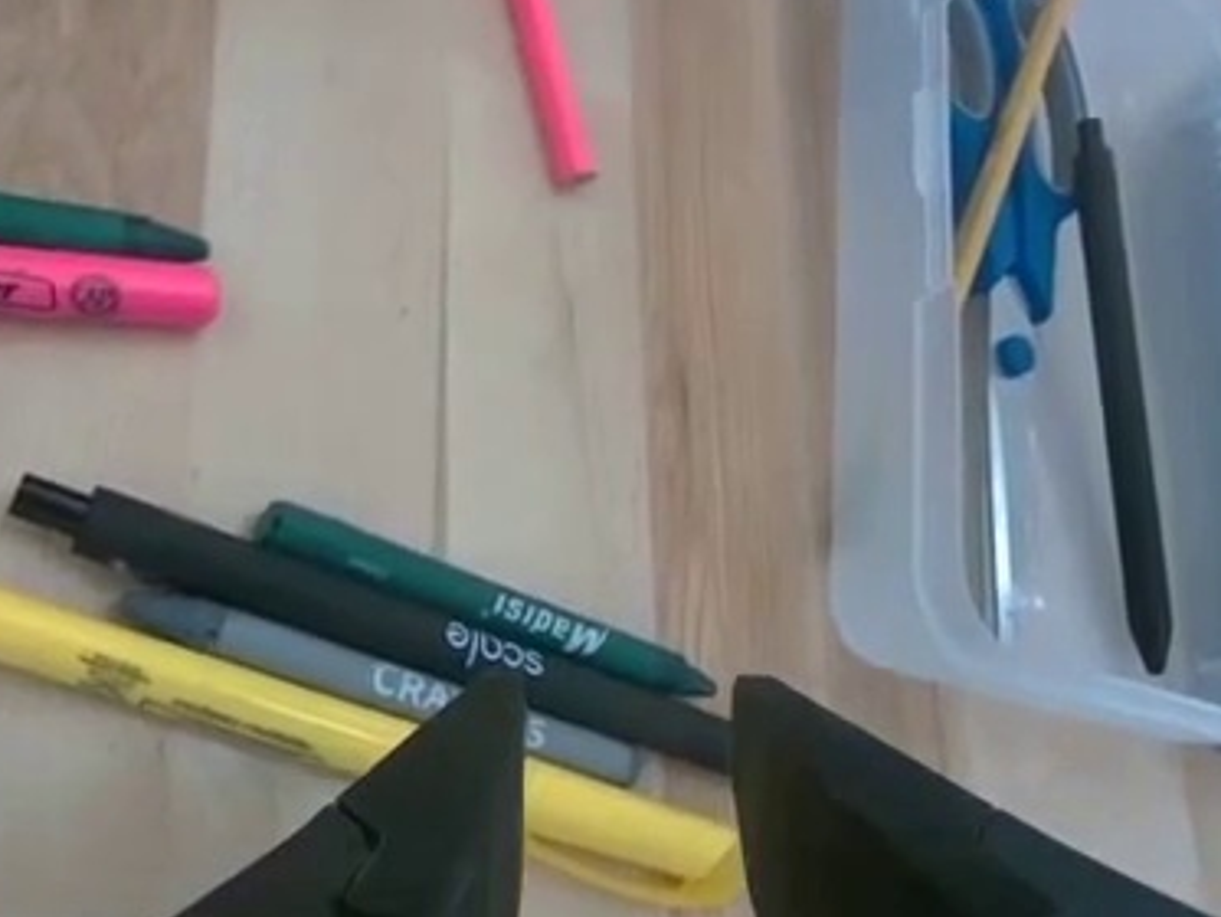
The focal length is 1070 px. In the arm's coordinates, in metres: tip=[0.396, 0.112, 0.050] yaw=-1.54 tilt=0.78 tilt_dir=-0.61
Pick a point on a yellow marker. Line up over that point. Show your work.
Yellow marker: at (299, 722)
Where the gripper would land: (377, 739)
Gap right in the image: about -0.015 m
Gap up in the image: about 0.001 m
Image right, in the arm's axes = (cos(yaw), sin(yaw)) = (cos(-1.54), sin(-1.54)) = (0.031, -1.000)
Image up, in the arm's axes = (-sin(yaw), cos(yaw)) = (1.000, 0.031)
Move = gap right * image right + gap up * image up = -0.015 * (0.031, -1.000) + 0.001 * (1.000, 0.031) = (0.001, 0.015) m
New position = tip + move = (0.396, 0.112) + (0.001, 0.015) = (0.397, 0.127) m
Distance to move = sqrt(0.001^2 + 0.015^2) = 0.015 m
Lined up before the move (within 0.02 m)? 0.015 < 0.02, so yes
